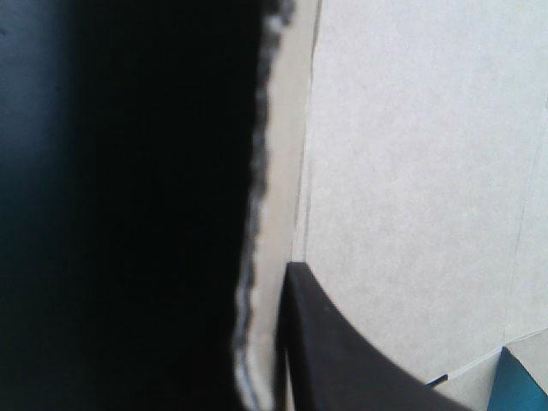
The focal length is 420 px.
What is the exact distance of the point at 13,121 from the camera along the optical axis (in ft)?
0.32

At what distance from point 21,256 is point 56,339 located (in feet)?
0.09

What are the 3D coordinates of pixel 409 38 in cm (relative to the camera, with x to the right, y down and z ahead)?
(5.5, -5.8, 16.9)

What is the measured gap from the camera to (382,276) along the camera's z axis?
19.4cm

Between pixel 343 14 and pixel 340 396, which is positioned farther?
pixel 343 14

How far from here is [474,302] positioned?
9.82 inches

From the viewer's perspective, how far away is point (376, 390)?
6.2cm

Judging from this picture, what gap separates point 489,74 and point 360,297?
0.12m

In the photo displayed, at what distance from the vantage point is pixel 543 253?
0.947 ft

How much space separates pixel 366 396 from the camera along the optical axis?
60 millimetres

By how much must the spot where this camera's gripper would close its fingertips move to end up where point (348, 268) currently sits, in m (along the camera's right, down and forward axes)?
(0.032, 0.004, 0.060)

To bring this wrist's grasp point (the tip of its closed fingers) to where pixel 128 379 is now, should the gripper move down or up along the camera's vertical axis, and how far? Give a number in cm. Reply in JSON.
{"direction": "down", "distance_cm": 2.7}

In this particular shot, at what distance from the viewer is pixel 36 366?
113mm

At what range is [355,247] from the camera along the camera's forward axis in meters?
0.18

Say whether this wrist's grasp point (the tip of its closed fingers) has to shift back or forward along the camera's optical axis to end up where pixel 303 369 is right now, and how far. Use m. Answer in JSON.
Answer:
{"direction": "back", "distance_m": 0.047}

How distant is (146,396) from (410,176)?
0.507 ft

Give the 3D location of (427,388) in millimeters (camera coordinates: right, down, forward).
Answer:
(23, 30, 63)

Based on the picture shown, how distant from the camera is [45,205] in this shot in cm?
10.6

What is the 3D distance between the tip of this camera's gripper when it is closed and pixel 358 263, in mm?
72

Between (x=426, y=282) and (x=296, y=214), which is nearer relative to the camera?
(x=296, y=214)

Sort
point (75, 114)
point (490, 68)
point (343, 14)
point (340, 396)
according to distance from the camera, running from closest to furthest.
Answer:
point (340, 396), point (75, 114), point (343, 14), point (490, 68)

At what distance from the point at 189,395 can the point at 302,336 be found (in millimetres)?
26

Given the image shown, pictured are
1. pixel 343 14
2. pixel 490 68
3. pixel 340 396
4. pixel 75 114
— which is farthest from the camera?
pixel 490 68

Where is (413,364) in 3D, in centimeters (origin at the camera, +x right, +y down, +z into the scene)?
(7.6, 9.5, 22.6)

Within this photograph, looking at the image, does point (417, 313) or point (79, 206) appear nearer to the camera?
point (79, 206)

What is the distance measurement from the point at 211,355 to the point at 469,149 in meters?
0.18
